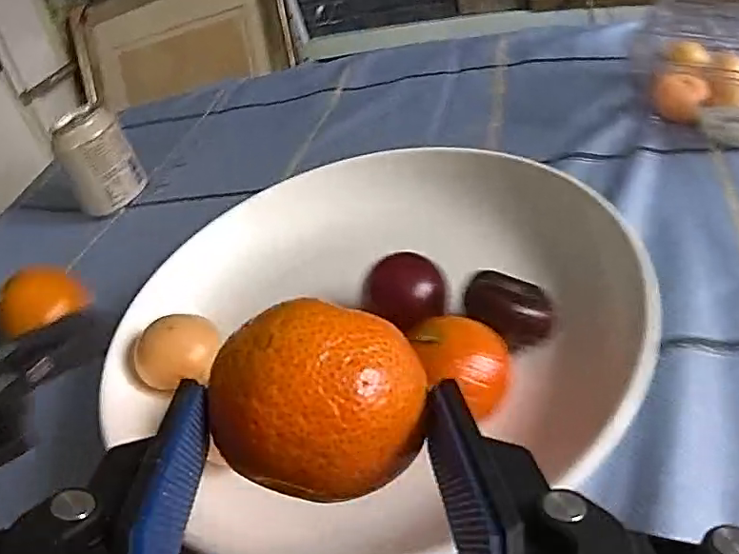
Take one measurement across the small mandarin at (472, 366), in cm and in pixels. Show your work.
Physical span: about 4.2 cm
Endpoints: (418, 327), (508, 392)
Span in pixels = sqrt((508 - 418)^2 + (392 - 327)^2) = 111 px
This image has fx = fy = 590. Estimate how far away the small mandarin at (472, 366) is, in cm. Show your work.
Distance = focal length * physical span / span in pixels = 590 * 4.2 / 111 = 22.3 cm
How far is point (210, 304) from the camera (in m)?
0.325
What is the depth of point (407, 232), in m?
0.331
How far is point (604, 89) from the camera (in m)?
0.407
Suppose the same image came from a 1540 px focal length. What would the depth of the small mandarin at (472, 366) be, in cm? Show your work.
Distance = focal length * physical span / span in pixels = 1540 * 4.2 / 111 = 58.3 cm
